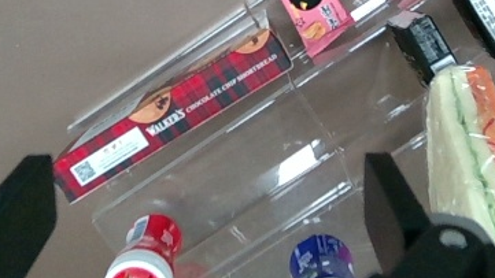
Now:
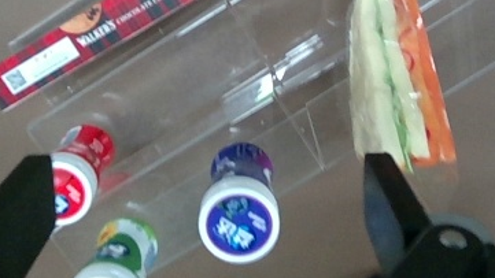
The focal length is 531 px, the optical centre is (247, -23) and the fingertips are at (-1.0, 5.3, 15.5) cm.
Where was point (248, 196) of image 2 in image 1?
out of view
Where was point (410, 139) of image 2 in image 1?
out of view
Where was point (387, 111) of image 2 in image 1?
[482, 209]
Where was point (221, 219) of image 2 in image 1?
out of view
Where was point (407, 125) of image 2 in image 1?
out of view
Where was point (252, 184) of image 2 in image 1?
out of view
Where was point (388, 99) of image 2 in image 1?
[482, 196]
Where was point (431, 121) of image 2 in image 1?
out of view
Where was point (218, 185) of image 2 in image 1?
out of view
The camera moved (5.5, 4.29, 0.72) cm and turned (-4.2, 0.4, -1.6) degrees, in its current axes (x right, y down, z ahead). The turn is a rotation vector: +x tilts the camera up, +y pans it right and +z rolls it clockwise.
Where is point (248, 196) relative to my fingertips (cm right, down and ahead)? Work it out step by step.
Match in image 1: out of view, so can't triangulate
Depth ≈ 35.6 cm
Right of the camera = (x - centre x) × depth / focal length = (248 - 247) × 35.6 / 531 = 0.1 cm
Down from the camera = (y - centre y) × depth / focal length = (196 - (-23)) × 35.6 / 531 = 14.7 cm
Offset = (right, down, depth) - fingertips = (0.1, 14.7, 35.6) - (-1.0, 5.3, 15.5) = (1.1, 9.4, 20.1) cm
Between the fingers? no
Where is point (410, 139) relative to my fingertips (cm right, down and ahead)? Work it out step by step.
Match in image 1: out of view, so can't triangulate
Depth ≈ 33.4 cm
Right of the camera ≈ 10.4 cm
Down from the camera ≈ 10.3 cm
Offset = (right, down, depth) - fingertips = (10.4, 10.3, 33.4) - (-1.0, 5.3, 15.5) = (11.4, 5.0, 17.9) cm
Between the fingers? no
